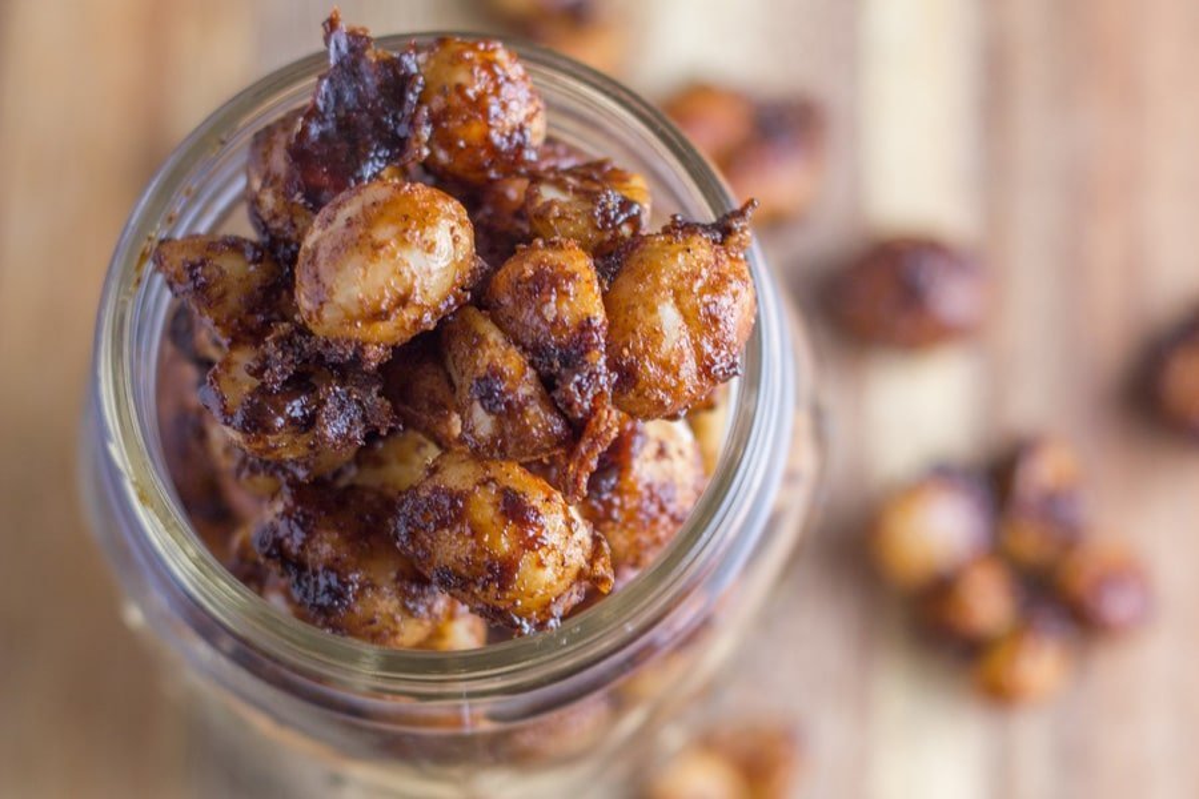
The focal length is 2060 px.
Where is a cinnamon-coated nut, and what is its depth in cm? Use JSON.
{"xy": [910, 293], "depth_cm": 29.4}
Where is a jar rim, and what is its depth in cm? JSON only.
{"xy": [494, 661], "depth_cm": 18.9}
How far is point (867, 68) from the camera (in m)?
0.314
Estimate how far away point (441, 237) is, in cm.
18.0
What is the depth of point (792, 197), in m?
0.303
